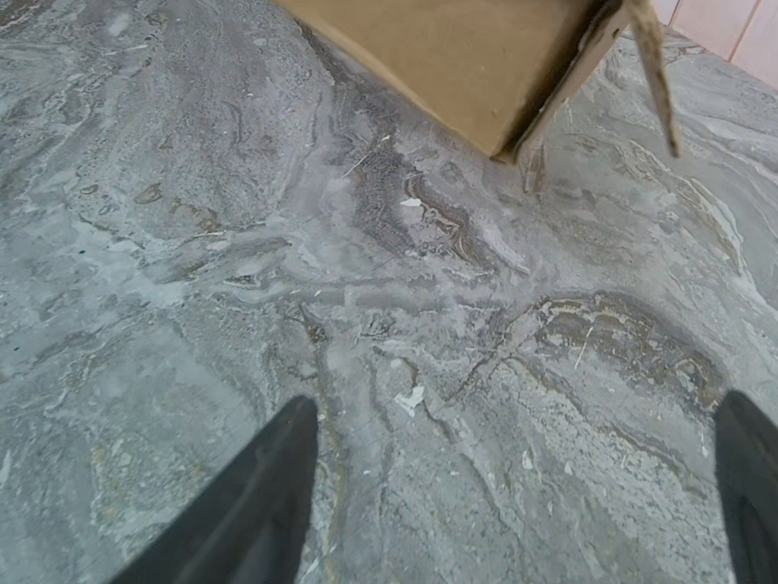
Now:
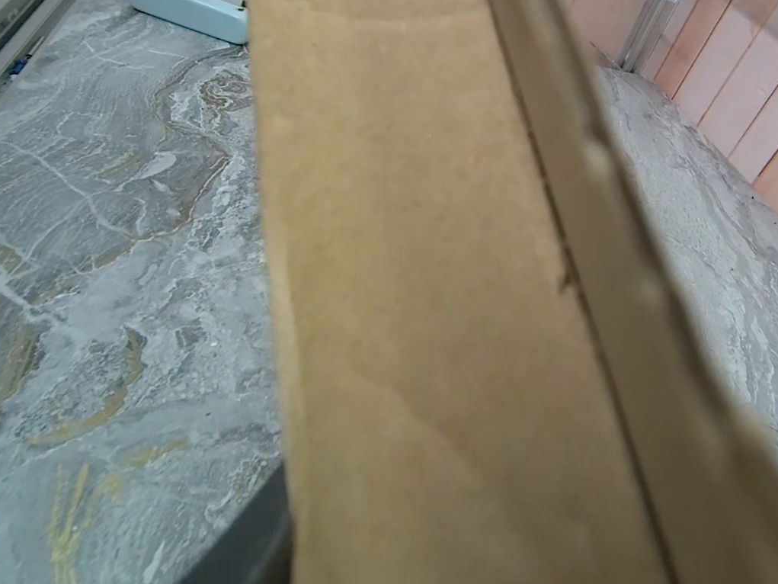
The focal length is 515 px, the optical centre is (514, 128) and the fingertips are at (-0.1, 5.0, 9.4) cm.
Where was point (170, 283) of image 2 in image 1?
out of view
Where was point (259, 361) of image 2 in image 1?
[58, 288]
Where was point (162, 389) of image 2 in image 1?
out of view
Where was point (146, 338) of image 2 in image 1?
out of view
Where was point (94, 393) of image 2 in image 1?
out of view
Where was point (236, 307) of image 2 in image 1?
[14, 259]
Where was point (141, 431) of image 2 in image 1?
out of view
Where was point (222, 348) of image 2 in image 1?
[12, 296]
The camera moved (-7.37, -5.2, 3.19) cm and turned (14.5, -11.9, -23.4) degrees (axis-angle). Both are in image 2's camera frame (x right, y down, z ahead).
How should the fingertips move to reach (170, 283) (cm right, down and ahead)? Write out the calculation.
Same point in image 1: out of view, so can't triangulate
Estimated depth ≈ 27.2 cm
Right of the camera ≈ -18.2 cm
Down from the camera ≈ 7.7 cm
Offset = (right, down, depth) - fingertips = (-18.2, 7.7, 27.2) - (-0.1, 5.0, 9.4) = (-18.1, 2.7, 17.8) cm
Would closing now pinch that exact spot? no
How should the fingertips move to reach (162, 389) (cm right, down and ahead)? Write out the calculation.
Same point in image 1: out of view, so can't triangulate
Estimated depth ≈ 23.3 cm
Right of the camera ≈ -15.9 cm
Down from the camera ≈ 11.1 cm
Offset = (right, down, depth) - fingertips = (-15.9, 11.1, 23.3) - (-0.1, 5.0, 9.4) = (-15.8, 6.1, 13.9) cm
Would closing now pinch that exact spot? no
